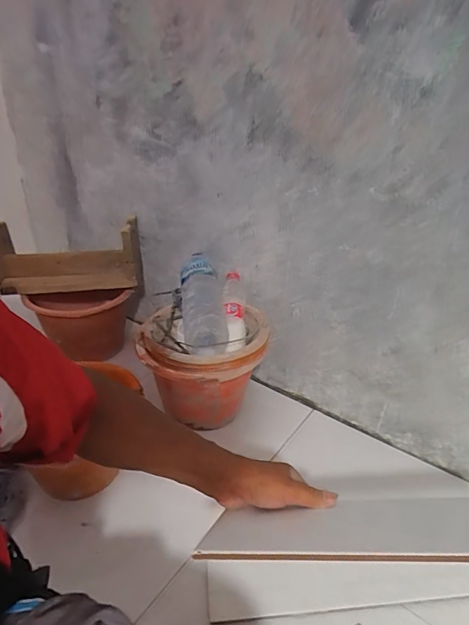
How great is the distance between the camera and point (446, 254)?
0.645 meters

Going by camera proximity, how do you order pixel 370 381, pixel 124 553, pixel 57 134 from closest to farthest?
pixel 124 553
pixel 370 381
pixel 57 134

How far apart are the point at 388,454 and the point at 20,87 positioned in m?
1.440

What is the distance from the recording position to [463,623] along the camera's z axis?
0.571 metres

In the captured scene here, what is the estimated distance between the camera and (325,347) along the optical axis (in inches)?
33.99

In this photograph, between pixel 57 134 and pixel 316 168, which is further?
pixel 57 134

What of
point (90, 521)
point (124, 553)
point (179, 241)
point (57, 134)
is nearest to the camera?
point (124, 553)

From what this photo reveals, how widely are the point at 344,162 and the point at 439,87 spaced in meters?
0.170

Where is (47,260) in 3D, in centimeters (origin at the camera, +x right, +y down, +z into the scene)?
(-48.8, -13.6, 103.9)

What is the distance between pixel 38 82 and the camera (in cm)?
114.3

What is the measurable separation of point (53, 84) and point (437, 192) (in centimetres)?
104.7

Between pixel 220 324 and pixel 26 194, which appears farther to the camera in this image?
pixel 26 194

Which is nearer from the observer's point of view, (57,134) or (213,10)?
(213,10)

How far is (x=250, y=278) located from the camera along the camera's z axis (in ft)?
3.032

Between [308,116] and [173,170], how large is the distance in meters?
0.369

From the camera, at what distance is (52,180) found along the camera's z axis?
129.9 centimetres

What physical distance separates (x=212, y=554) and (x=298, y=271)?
0.573m

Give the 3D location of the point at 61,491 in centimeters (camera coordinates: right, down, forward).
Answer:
(-31.0, 32.0, 71.4)

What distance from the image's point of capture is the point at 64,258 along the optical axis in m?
1.041

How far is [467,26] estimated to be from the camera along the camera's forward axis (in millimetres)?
571

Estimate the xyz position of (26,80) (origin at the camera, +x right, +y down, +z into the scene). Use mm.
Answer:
(-615, -685, 1176)

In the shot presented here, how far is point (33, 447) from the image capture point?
343mm

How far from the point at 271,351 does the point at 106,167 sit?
0.681 metres
